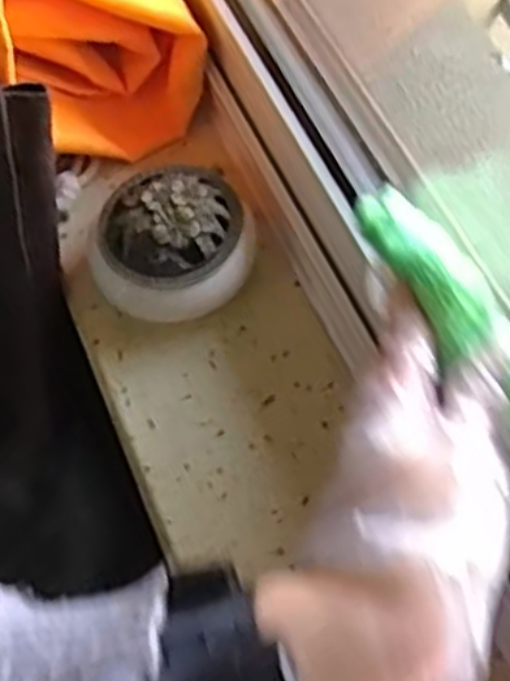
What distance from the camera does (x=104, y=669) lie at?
0.970 feet

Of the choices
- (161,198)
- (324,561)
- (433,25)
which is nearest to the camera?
(324,561)

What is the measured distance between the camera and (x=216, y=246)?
1.694 feet

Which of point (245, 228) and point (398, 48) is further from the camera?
point (398, 48)

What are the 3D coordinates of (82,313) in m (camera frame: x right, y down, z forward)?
(-0.098, -0.016, 0.560)

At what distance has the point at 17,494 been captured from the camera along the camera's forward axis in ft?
2.134

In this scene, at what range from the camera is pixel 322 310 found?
553 millimetres

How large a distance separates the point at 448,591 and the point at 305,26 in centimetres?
45.5

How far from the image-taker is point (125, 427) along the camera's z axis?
0.526 m

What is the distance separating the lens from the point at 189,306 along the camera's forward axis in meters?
0.523

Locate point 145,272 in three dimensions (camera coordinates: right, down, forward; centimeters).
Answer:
(-5.8, -3.6, 51.5)

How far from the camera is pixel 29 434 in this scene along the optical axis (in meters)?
0.642

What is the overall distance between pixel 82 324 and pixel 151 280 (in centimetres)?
6.2

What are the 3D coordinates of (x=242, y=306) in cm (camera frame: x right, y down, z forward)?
(-0.7, -2.0, 55.1)

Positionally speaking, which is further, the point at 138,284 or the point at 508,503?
the point at 138,284

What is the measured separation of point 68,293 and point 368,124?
0.826 feet

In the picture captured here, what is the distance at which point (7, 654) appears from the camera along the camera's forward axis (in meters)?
0.313

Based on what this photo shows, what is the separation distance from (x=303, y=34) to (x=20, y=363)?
29.0 cm

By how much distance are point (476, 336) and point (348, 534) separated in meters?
0.096

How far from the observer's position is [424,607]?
0.298 metres

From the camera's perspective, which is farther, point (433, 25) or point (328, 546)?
point (433, 25)

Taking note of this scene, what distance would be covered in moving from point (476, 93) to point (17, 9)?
1.000 ft

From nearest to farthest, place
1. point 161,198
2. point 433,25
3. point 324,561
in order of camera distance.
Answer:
point 324,561
point 161,198
point 433,25
